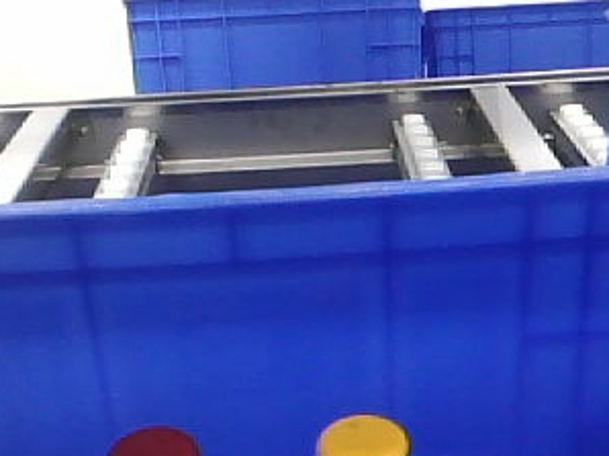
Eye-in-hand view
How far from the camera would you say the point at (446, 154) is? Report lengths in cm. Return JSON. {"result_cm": 115.3}
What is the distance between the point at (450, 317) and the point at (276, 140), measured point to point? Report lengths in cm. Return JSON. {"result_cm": 70.5}
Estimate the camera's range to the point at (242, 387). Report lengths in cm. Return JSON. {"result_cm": 48.7}
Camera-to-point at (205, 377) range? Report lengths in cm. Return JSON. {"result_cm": 48.4}
